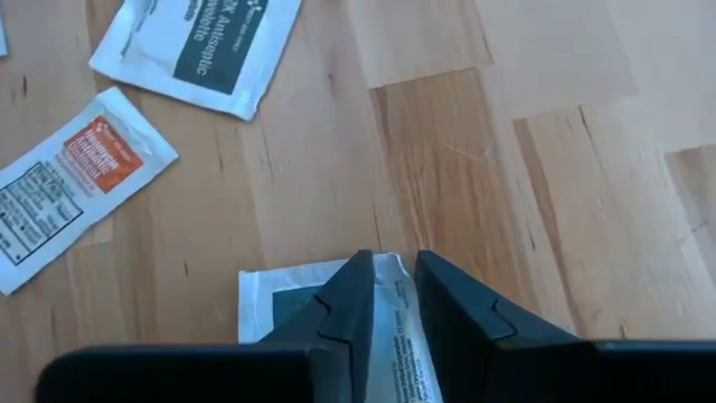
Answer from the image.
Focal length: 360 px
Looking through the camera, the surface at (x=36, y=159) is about 0.098m away.
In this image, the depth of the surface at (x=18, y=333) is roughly 0.095m.
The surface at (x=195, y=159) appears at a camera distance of 0.101m.
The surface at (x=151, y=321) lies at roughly 0.097m from the camera.
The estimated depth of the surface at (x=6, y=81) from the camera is 0.099m.
